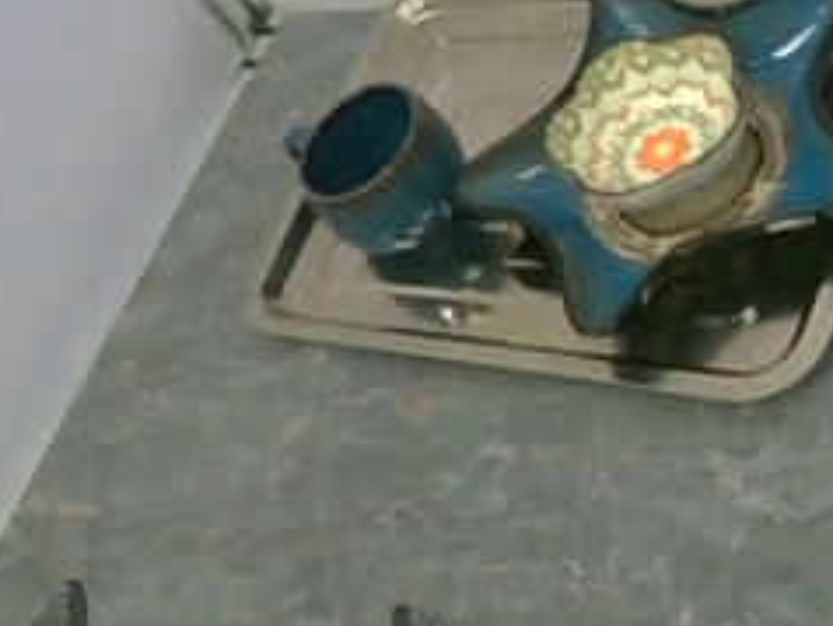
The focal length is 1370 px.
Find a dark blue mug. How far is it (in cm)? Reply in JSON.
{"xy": [379, 162], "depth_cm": 76.6}
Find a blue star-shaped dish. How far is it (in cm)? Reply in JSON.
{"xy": [785, 33], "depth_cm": 64.2}
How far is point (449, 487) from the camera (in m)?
0.679
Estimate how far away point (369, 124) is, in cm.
75.7
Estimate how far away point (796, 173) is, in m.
0.623
